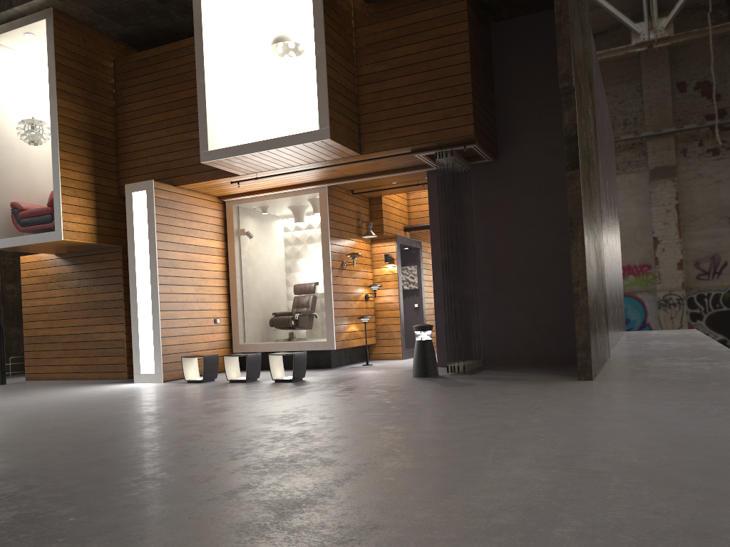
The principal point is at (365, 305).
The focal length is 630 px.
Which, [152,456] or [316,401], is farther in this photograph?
[316,401]

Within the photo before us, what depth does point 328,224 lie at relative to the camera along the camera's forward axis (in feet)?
33.9

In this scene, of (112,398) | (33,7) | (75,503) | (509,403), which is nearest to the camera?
(75,503)

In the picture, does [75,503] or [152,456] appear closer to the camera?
[75,503]

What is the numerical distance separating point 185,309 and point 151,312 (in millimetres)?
620

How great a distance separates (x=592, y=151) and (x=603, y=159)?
3.98 m

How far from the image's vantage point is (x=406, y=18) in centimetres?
841

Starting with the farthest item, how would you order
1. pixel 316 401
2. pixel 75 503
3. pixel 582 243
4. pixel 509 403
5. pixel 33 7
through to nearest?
pixel 33 7, pixel 582 243, pixel 316 401, pixel 509 403, pixel 75 503

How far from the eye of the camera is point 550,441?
3882mm

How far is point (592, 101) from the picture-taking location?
31.4ft

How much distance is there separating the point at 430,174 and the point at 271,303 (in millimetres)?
4145

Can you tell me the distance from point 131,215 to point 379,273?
4.47 meters

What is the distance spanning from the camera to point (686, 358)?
29.3 ft

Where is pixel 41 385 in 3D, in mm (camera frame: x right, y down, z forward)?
(-5218, 1303, 10191)

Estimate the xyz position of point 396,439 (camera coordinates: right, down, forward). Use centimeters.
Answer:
(21, 90, 423)

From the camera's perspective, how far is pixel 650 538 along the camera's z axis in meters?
2.21

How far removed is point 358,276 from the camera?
11308 mm

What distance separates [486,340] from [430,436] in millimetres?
5356

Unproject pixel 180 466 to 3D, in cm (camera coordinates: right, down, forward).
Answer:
(-110, 96, 376)

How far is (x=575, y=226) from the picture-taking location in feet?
22.9

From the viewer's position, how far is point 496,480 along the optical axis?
10.1ft

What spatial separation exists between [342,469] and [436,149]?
5.79 metres

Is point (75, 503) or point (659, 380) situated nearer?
point (75, 503)
